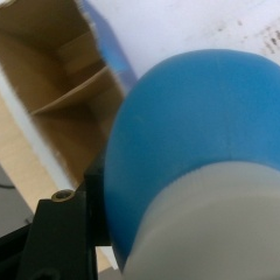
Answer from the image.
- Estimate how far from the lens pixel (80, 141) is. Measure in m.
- 0.347 metres
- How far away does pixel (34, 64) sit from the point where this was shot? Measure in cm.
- 33.9 centimetres
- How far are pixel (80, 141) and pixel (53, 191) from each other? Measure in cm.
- 19.4 centimetres
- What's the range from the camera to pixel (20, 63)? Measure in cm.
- 31.0 centimetres
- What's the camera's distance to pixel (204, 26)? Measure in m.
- 0.382 metres
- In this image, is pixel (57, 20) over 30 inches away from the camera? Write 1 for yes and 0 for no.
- 0
